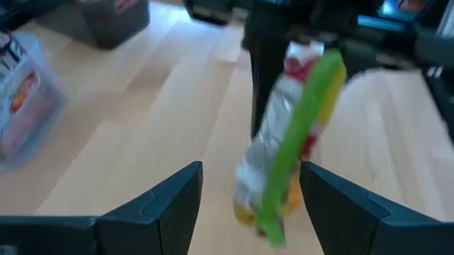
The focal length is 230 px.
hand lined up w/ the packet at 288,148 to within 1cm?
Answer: nope
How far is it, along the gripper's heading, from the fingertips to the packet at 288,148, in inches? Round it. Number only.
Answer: 1
